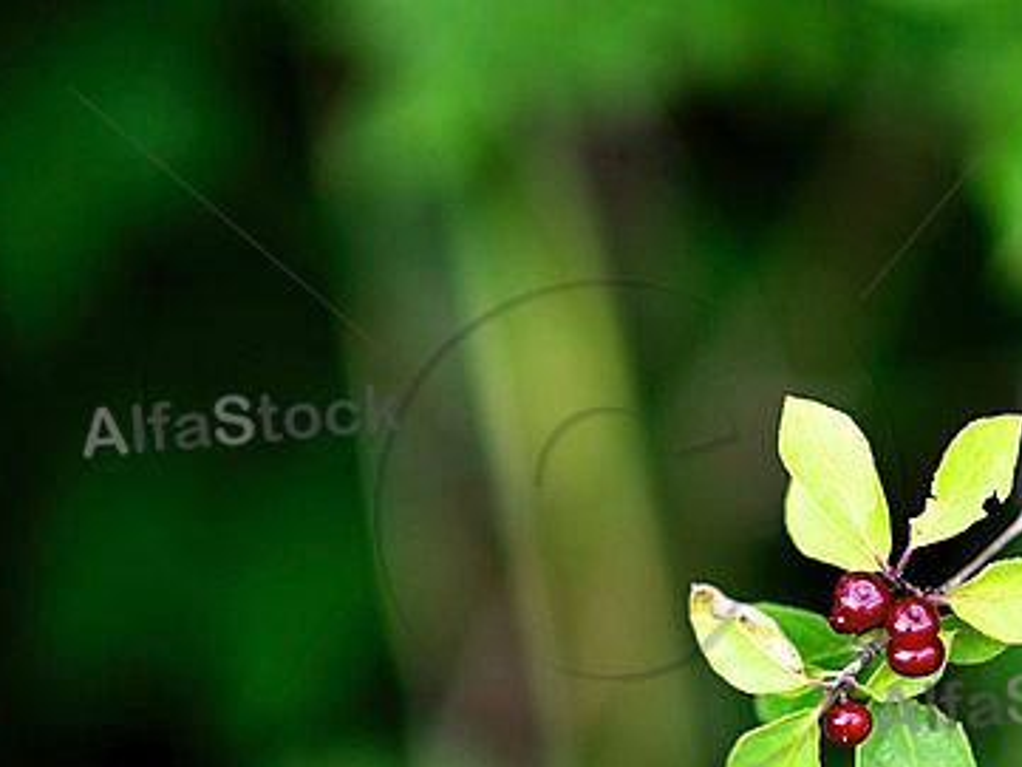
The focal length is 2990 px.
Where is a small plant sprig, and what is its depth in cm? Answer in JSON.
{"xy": [876, 635], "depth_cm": 51.0}
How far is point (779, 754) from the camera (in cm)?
50.4
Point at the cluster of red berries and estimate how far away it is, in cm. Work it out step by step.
Pixel: (901, 652)
Opposite edges: (850, 745), (893, 595)
Size in pixels = √((893 - 850)² + (745 - 595)²) = 156 px
True size ≈ 2.6 cm
Distance = focal length × true size / size in pixels = 2990 × 2.6 / 156 = 49.8 cm
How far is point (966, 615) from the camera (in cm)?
49.6
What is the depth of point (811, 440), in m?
0.501
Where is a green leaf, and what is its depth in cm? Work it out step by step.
Pixel: (833, 488)
Opposite edges: (796, 397), (864, 570)
Size in pixels = √((864 - 796)² + (570 - 397)²) = 186 px
True size ≈ 3.1 cm
Distance = focal length × true size / size in pixels = 2990 × 3.1 / 186 = 49.8 cm
